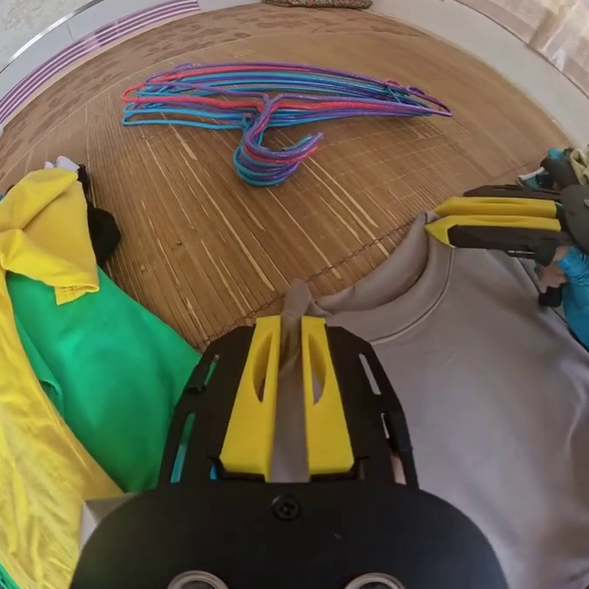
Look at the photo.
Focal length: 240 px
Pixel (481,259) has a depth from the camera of 0.22m.
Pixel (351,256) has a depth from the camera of 0.22m.
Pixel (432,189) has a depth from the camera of 0.26m.
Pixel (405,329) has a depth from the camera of 0.19m.
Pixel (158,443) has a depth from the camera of 0.14m.
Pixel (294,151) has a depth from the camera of 0.20m.
